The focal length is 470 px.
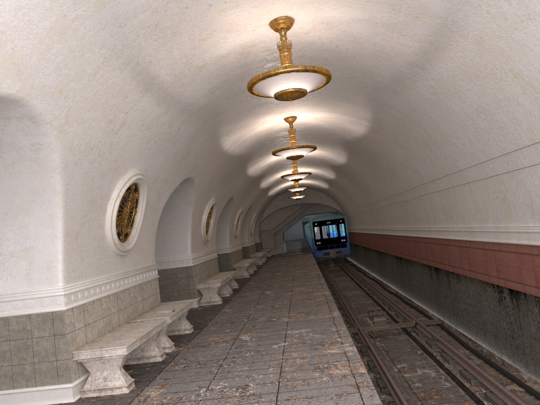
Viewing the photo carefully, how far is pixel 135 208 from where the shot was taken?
7284mm

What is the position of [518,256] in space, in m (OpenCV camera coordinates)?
(3.45, 0.74, 6.50)

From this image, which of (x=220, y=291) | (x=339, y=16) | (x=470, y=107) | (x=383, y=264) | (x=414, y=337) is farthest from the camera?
(x=383, y=264)

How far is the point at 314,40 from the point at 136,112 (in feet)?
8.21

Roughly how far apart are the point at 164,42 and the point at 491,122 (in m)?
4.12

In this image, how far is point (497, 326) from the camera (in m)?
7.81

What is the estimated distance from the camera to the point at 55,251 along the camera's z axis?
5086 mm

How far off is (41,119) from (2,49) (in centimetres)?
96

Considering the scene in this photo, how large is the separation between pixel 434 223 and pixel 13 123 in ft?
28.2

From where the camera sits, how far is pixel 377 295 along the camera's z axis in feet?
51.7

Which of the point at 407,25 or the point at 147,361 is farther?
the point at 147,361

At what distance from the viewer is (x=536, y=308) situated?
638 cm

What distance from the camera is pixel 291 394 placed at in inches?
174

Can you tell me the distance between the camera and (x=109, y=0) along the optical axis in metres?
3.85

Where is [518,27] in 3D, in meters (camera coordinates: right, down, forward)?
(2.26, -1.59, 4.26)

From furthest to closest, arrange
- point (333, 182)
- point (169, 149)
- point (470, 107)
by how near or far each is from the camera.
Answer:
1. point (333, 182)
2. point (169, 149)
3. point (470, 107)

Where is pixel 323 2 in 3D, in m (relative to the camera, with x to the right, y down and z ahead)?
(0.59, -2.20, 5.16)

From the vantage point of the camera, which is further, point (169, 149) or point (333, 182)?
point (333, 182)

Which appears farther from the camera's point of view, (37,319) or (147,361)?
(147,361)

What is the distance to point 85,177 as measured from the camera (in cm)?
536

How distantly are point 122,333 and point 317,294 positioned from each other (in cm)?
566

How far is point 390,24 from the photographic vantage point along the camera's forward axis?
5.41 m

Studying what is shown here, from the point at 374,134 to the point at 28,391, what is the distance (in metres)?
8.09
